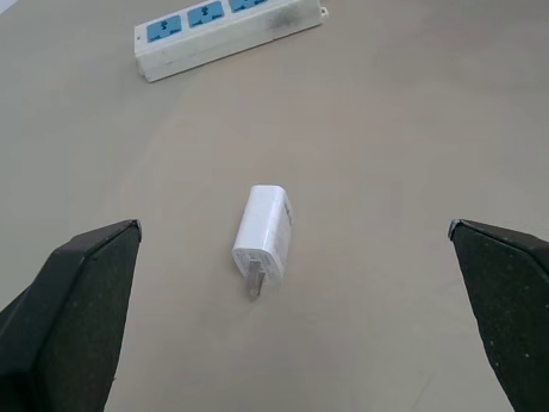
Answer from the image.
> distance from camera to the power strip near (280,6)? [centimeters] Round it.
40 centimeters
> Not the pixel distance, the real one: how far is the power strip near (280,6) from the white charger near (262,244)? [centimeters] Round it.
25 centimeters
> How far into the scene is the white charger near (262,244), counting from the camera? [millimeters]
249 millimeters
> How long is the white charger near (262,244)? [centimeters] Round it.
6 centimeters
